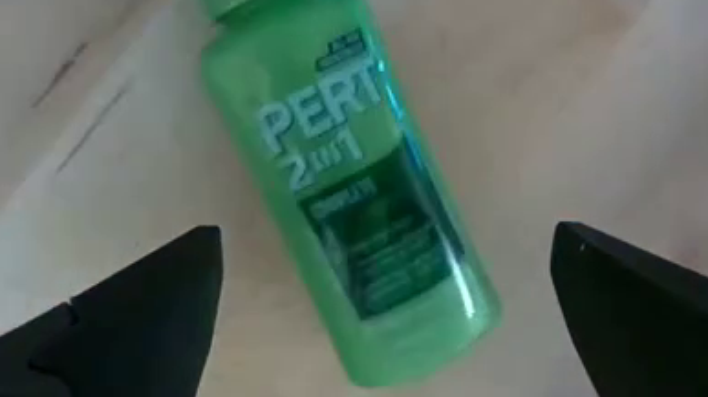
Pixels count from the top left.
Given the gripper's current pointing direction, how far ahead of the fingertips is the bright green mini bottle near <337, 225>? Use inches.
0.3 inches.
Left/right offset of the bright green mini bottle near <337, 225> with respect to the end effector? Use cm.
Left: 1.2 centimetres.
